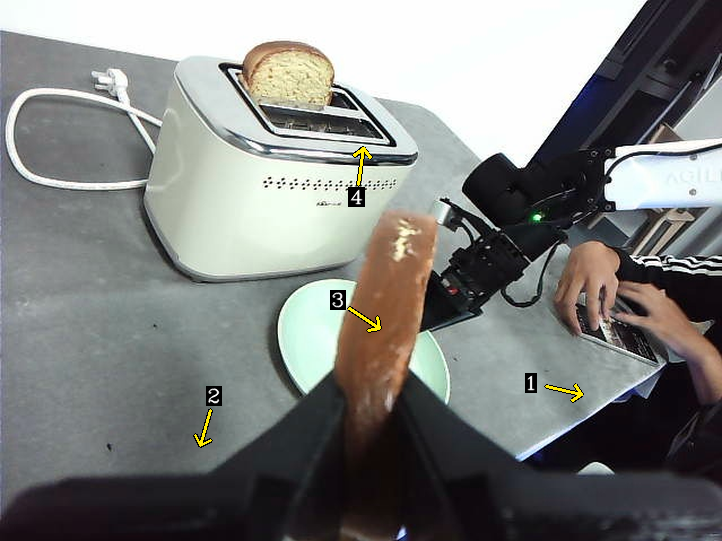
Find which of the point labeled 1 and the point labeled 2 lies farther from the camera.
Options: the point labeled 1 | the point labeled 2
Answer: the point labeled 1
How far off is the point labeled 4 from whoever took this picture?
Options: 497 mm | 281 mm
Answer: 497 mm
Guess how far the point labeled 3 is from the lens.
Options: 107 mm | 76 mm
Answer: 107 mm
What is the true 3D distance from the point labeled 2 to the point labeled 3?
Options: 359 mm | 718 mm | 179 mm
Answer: 359 mm
